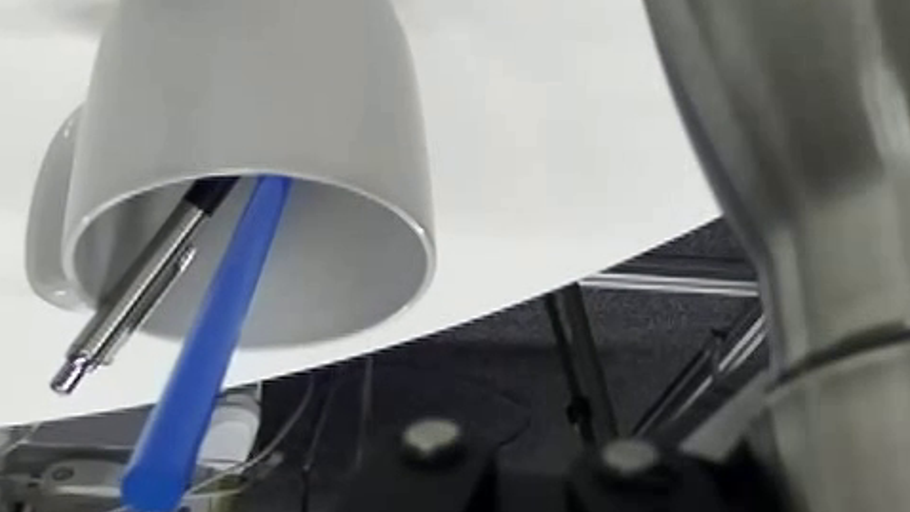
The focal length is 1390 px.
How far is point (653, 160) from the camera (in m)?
0.536
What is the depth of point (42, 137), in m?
0.492
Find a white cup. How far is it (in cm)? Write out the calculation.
Pixel: (252, 78)
Edges: (87, 99), (426, 171)
Apparent size = sqrt((426 - 87)^2 + (171 - 99)^2) = 347 px
Physical size: about 9.1 cm
Distance = focal length * physical size / apparent size = 1390 * 9.1 / 347 = 36.5 cm
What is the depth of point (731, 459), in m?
0.127
